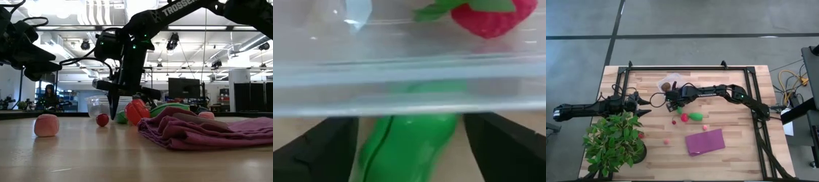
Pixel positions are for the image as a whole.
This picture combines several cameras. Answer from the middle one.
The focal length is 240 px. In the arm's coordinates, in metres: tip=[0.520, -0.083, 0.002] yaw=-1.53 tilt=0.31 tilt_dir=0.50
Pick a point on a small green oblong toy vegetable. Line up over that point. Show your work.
Small green oblong toy vegetable: at (400, 154)
Where the gripper would land: (420, 115)
Gap right in the picture ≈ -0.008 m
Gap up in the picture ≈ -0.015 m
Picture right, in the arm's axes = (cos(yaw), sin(yaw)) = (cos(-1.53), sin(-1.53)) = (0.041, -0.999)
Picture up, in the arm's axes = (-sin(yaw), cos(yaw)) = (0.999, 0.041)
Move = gap right * picture right + gap up * picture up = -0.008 * (0.041, -0.999) + (-0.015) * (0.999, 0.041) = (-0.015, 0.007) m
Goal = tip + move = (0.520, -0.083) + (-0.015, 0.007) = (0.505, -0.076) m
Length of the move = sqrt((-0.015)^2 + 0.007^2) = 0.017 m
Lined up already (within 0.02 m)? 0.017 < 0.02, so yes
